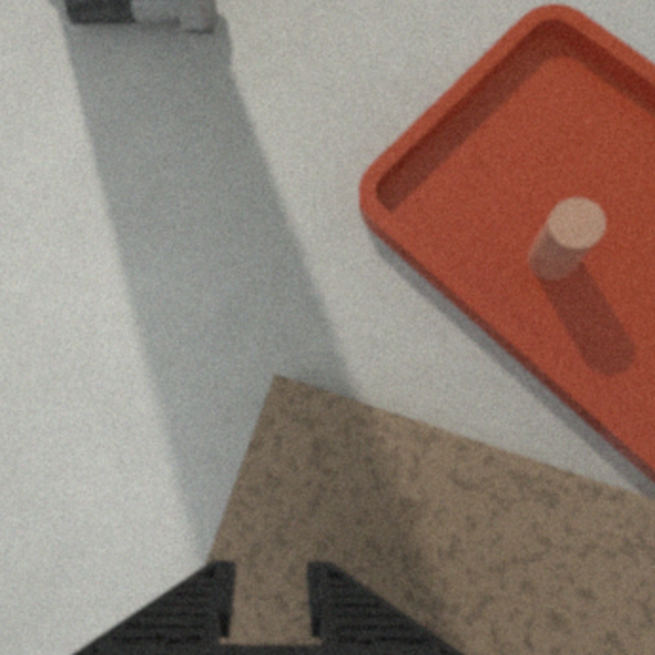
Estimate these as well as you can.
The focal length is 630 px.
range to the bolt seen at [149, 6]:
34.0 centimeters
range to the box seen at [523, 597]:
23.6 centimeters
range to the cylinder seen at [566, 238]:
26.3 centimeters
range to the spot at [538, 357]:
27.8 centimeters
